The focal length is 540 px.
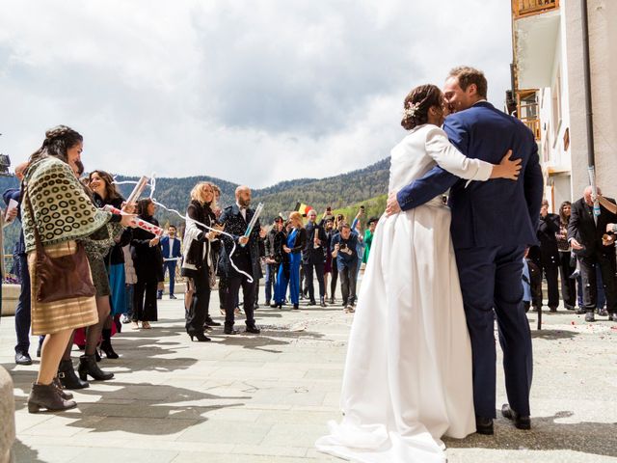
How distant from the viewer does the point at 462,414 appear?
2955 millimetres

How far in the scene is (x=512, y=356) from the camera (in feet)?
10.5

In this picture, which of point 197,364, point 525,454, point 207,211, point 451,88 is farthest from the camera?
point 207,211

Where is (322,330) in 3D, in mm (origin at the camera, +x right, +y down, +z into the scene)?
(207, 1462, 7926)

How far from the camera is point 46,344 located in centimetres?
372

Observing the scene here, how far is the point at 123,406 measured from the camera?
3770mm

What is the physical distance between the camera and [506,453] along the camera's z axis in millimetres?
2693

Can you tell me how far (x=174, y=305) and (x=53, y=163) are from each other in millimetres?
10523

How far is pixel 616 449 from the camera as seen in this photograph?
272 centimetres

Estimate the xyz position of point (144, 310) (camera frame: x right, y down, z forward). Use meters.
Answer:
(-2.59, 1.24, 8.44)

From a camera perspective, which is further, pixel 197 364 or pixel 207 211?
pixel 207 211

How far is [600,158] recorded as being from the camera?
41.7ft

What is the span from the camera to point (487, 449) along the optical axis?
2773 mm

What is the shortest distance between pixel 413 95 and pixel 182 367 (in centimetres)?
340

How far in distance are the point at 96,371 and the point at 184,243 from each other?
9.26ft

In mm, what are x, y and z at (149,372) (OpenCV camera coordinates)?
(-1477, 1315, 4988)

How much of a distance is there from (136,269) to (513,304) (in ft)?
21.0

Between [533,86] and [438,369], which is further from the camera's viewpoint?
[533,86]

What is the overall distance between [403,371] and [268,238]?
1080cm

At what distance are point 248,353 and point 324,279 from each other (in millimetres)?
7717

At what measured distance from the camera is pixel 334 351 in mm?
5980

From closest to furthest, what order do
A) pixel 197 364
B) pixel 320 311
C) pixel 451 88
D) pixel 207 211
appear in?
pixel 451 88
pixel 197 364
pixel 207 211
pixel 320 311

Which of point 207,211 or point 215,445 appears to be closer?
point 215,445
